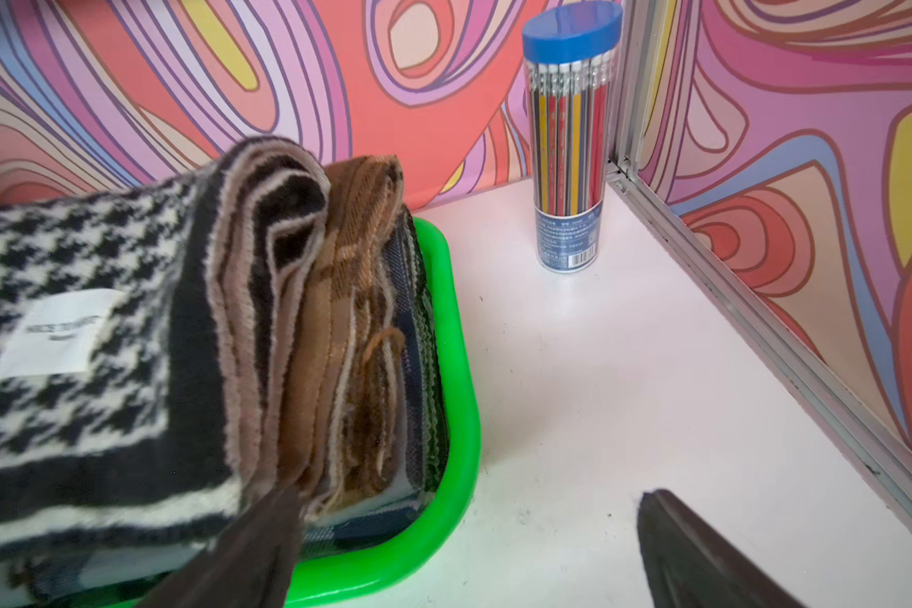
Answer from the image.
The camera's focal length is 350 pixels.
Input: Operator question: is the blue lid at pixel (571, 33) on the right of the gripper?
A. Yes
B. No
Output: A
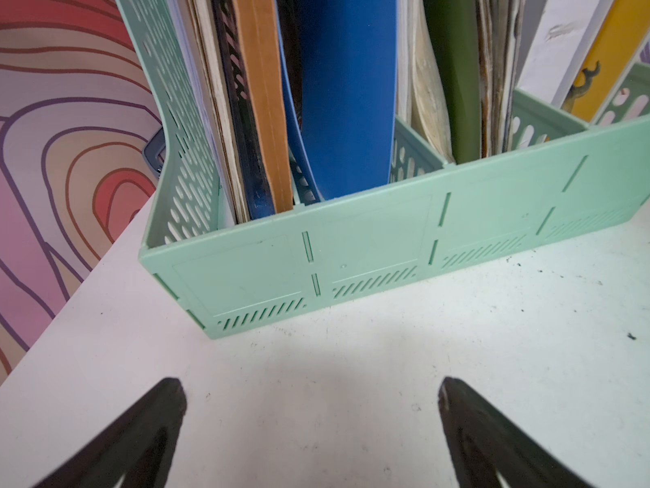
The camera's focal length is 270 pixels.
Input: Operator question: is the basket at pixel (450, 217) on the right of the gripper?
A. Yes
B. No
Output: A
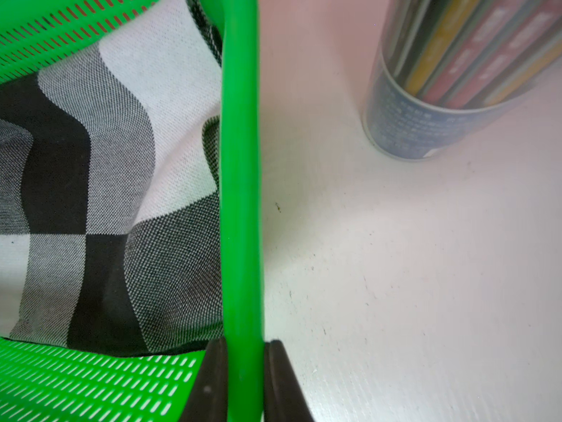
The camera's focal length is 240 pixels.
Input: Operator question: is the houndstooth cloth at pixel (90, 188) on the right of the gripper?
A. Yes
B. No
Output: B
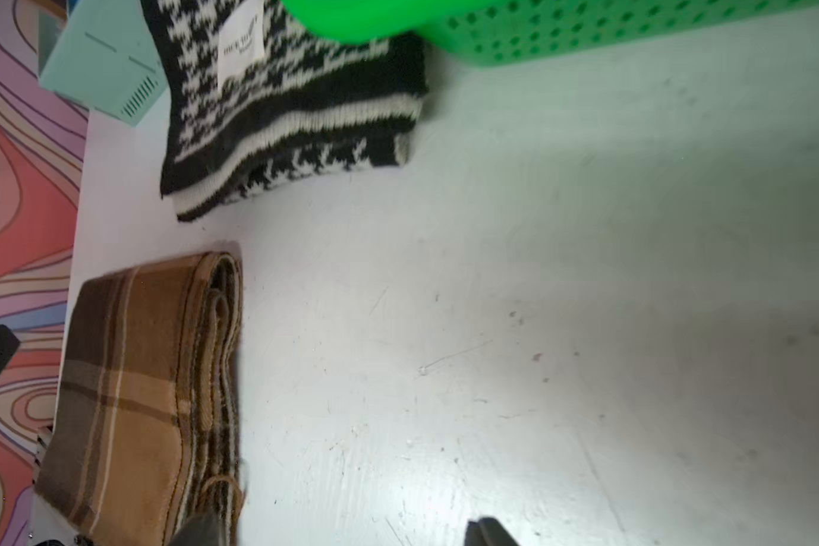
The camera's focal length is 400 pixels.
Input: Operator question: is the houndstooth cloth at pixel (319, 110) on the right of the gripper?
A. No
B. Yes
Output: A
